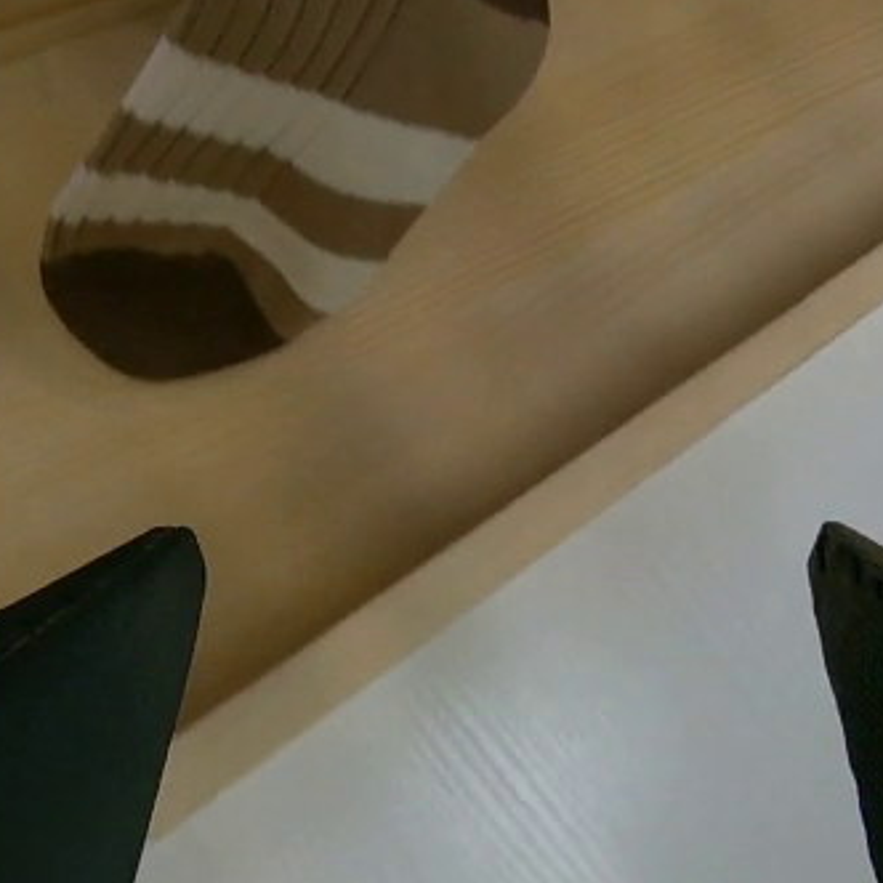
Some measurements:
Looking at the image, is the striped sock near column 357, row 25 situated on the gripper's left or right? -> left
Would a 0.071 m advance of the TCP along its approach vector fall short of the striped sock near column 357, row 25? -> yes
